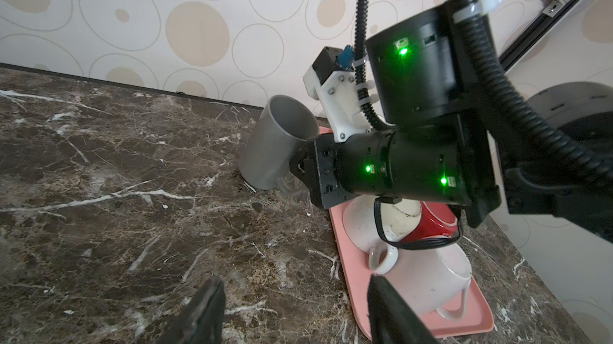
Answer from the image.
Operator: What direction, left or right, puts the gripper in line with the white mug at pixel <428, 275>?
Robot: Right
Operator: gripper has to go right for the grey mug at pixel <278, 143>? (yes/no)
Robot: No
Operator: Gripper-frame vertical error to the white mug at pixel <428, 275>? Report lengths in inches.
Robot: 6.6 in down
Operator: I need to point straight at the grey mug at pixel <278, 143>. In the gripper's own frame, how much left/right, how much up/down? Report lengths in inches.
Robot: 0.7 in left; 1.4 in down
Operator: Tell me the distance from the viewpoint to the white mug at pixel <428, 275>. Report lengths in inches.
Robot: 11.6 in
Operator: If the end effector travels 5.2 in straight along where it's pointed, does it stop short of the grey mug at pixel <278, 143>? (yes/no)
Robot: Yes
